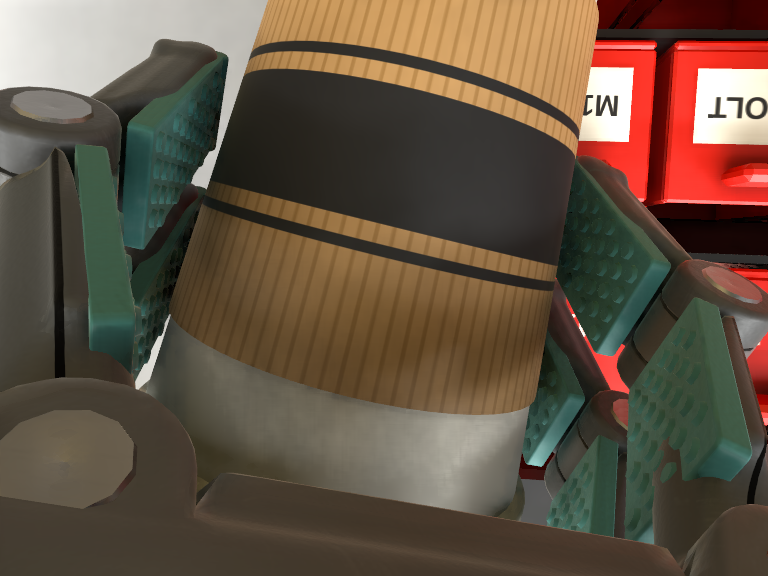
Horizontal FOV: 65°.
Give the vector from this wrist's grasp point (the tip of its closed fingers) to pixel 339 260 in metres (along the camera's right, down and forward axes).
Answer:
(-0.004, 0.007, -0.045)

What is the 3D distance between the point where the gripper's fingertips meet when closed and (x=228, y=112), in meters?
0.291

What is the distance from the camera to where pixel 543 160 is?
92 mm

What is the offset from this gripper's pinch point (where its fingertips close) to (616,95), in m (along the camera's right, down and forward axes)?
(0.085, -0.058, 0.088)

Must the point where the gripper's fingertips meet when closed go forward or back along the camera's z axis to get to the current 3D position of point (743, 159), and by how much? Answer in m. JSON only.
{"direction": "forward", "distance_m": 0.087}

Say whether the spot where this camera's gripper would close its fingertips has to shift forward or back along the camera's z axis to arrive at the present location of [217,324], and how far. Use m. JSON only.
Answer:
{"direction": "back", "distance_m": 0.038}

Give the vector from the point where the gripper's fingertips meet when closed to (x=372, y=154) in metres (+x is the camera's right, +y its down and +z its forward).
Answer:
(0.000, -0.008, -0.045)

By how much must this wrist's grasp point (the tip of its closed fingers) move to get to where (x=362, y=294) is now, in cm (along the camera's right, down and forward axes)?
(-0.1, 1.2, -4.5)

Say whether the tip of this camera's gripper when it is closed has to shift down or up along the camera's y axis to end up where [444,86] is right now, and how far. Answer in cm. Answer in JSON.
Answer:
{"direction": "up", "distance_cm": 1.7}

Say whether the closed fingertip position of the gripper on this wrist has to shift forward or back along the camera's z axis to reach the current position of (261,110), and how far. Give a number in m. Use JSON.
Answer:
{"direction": "back", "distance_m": 0.035}

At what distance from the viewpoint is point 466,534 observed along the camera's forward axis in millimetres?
46

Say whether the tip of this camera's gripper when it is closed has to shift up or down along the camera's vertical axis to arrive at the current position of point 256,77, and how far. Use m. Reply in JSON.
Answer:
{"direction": "up", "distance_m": 0.023}

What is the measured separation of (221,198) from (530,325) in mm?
54

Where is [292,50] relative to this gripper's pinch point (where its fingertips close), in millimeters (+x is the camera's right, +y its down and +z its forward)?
(-12, -25, -38)

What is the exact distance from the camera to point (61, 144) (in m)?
0.072

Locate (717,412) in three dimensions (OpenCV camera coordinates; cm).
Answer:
(3.6, 1.3, 6.5)

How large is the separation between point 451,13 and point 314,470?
0.066 m

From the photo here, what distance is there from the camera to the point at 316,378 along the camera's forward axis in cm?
8.4

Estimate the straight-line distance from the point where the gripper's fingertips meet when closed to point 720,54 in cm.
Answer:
16.4

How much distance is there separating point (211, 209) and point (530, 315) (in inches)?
2.15
